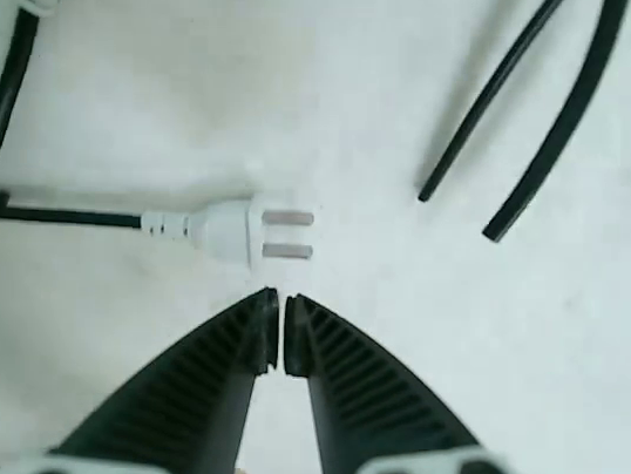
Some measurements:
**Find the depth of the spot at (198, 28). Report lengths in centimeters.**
13.9 cm

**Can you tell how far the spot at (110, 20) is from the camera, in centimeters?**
14.0 cm

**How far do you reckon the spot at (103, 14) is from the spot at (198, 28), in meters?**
0.025 m

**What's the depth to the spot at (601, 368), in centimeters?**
19.5 cm

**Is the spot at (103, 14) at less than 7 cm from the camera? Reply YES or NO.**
NO

